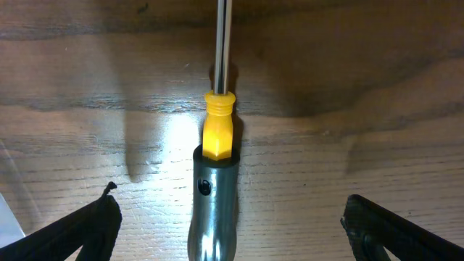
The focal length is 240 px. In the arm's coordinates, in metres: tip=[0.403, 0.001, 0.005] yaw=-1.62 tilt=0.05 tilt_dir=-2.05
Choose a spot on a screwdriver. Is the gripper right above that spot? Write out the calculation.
Screwdriver: pixel (216, 196)
Going straight down, the gripper lands at: (229, 215)
Gap right in the picture ≈ -0.005 m
Gap up in the picture ≈ 0.011 m
Picture right, in the arm's axes = (cos(yaw), sin(yaw)) = (cos(-1.62), sin(-1.62)) = (-0.049, -0.999)
Picture up, in the arm's axes = (-sin(yaw), cos(yaw)) = (0.999, -0.049)
Move = gap right × picture right + gap up × picture up = -0.005 × (-0.049, -0.999) + 0.011 × (0.999, -0.049) = (0.011, 0.004) m
Goal = tip + move = (0.403, 0.001) + (0.011, 0.004) = (0.414, 0.005) m
Distance to move = √(0.011² + 0.004²) = 0.012 m
Lined up (within 0.02 m)? 0.012 < 0.02, so yes
